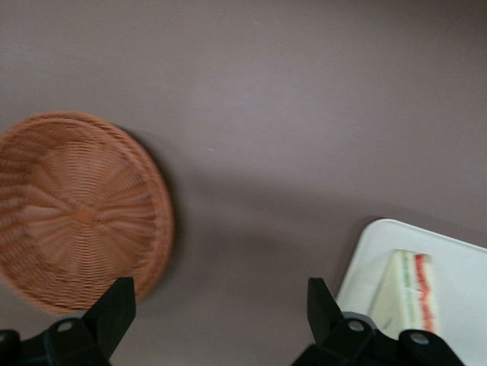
Q: Is a sandwich in the frame?
A: Yep.
Q: Does the basket at (75, 213) appear on the left or right relative to the tool tip?
A: Left.
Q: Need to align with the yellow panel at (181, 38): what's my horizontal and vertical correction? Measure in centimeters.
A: I can't answer that: there isn't a yellow panel in the photo.
